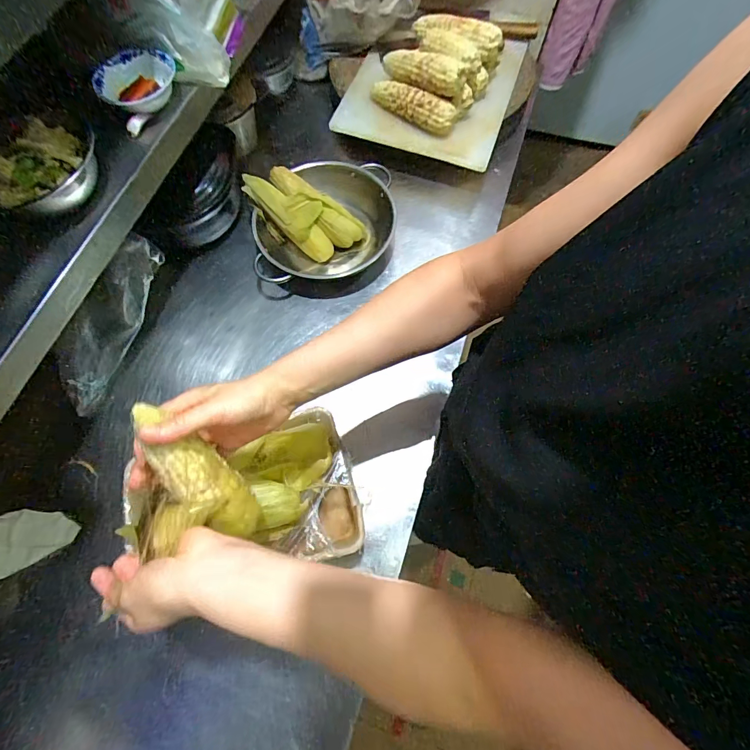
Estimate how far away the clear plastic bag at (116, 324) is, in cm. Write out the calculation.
Edge pixels: (150, 241), (69, 397)
Physical span: about 30.2 cm
Span in the image = sqrt((150 - 69)^2 + (397 - 241)^2) = 176 px
Focal length: about 380 px
Depth = focal length * physical span / span in the image = 380 * 30.2 / 176 = 65.2 cm
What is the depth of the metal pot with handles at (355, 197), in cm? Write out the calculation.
Edge pixels: (250, 222), (396, 222)
Physical span: about 28.9 cm
Span in the image = 396 - 250 = 146 px
Depth = focal length * physical span / span in the image = 380 * 28.9 / 146 = 75.2 cm
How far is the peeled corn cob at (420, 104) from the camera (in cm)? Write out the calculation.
Edge pixels: (372, 87), (454, 124)
Physical span: about 18.4 cm
Span in the image = sqrt((454 - 372)^2 + (124 - 87)^2) = 90 px
Depth = focal length * physical span / span in the image = 380 * 18.4 / 90 = 77.7 cm
